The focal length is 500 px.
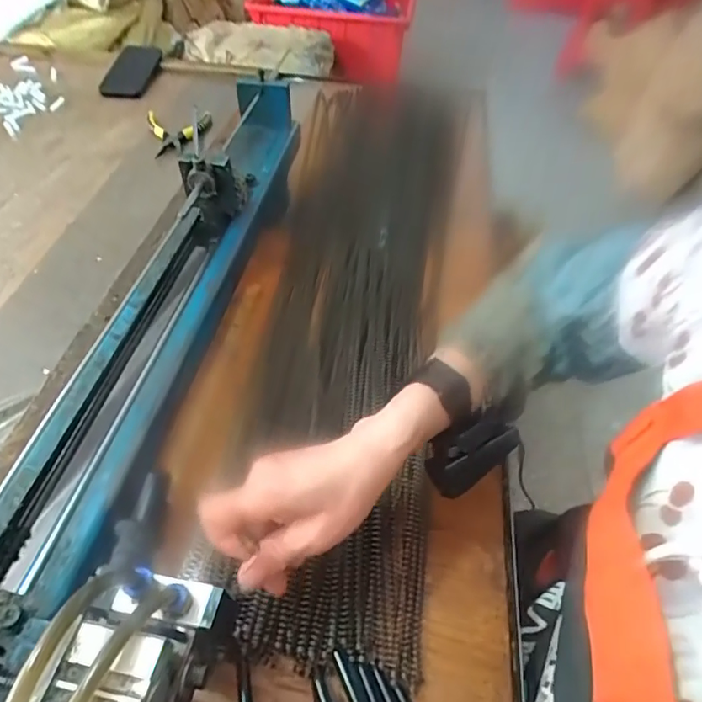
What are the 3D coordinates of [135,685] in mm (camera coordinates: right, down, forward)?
(-94, 146, 220)

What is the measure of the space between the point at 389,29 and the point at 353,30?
1.528ft

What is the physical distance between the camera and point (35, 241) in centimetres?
65.4

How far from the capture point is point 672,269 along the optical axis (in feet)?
0.93

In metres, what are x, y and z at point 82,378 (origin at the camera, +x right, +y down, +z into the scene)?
(-0.225, 0.023, 0.421)

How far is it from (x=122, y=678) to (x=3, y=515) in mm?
186

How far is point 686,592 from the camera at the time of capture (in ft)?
0.69

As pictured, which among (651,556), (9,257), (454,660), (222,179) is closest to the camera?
(651,556)

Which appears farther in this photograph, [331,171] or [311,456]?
[331,171]

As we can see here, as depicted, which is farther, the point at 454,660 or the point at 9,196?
the point at 9,196

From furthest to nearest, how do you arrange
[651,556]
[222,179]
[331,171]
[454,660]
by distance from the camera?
[331,171]
[222,179]
[454,660]
[651,556]

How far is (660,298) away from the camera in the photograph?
29.1 centimetres

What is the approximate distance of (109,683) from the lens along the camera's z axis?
0.22 metres

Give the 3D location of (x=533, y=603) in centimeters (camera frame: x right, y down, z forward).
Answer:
(15.7, 21.8, 43.5)

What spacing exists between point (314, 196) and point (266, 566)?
103.3cm

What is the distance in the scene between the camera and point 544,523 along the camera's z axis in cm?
51.6

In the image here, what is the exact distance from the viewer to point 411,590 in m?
0.39

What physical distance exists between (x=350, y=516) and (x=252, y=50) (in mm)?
2150

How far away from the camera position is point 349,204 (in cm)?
123.4

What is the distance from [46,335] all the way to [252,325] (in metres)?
0.23

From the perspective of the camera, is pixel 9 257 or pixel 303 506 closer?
pixel 303 506

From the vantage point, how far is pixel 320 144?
110.3 centimetres

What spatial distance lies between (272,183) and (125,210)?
22.4cm
